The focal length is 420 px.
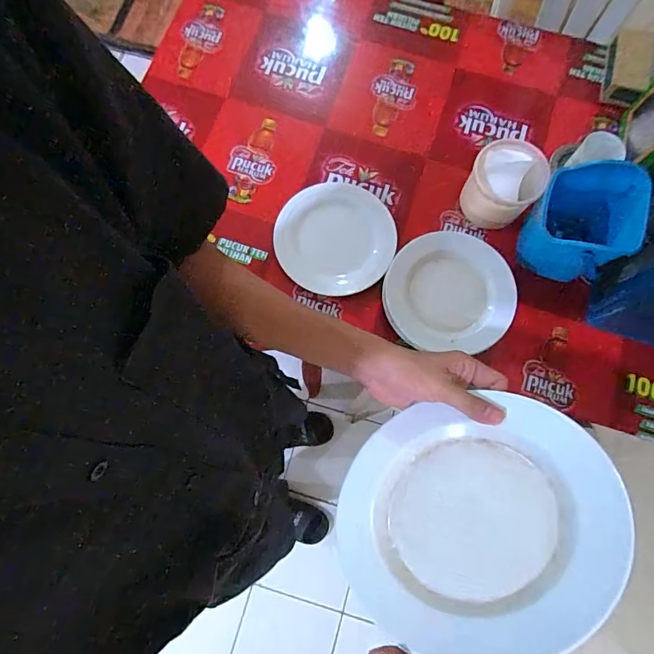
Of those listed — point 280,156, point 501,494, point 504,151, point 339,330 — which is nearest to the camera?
point 501,494

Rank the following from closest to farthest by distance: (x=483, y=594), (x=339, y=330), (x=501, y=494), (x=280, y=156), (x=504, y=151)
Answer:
(x=483, y=594)
(x=501, y=494)
(x=339, y=330)
(x=504, y=151)
(x=280, y=156)

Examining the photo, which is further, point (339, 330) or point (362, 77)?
point (362, 77)

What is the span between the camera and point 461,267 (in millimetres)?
742

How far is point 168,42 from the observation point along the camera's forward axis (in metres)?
0.912

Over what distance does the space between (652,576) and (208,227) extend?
3.122ft

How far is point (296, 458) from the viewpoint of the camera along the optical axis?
1410 mm

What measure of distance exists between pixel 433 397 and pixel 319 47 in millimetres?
856

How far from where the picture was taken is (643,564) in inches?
30.14

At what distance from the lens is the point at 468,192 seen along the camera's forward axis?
30.38 inches

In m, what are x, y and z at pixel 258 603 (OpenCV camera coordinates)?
(-0.215, 0.875, 1.305)

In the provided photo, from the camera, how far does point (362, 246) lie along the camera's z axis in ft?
2.447

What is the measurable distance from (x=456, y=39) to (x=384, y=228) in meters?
0.528

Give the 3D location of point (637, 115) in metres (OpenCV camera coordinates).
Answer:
(0.642, -0.439, 0.886)

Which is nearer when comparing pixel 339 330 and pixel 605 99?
pixel 339 330

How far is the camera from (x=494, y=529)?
33.8 centimetres

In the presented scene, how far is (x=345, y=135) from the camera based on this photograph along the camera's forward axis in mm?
878

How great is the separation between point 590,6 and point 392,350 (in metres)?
1.191

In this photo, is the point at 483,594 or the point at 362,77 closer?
the point at 483,594

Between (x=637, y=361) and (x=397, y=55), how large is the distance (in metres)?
0.802

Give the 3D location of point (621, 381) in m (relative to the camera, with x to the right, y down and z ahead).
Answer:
(0.531, 0.098, 0.763)

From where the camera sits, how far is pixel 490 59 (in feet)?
3.112

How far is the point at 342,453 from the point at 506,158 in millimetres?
1006
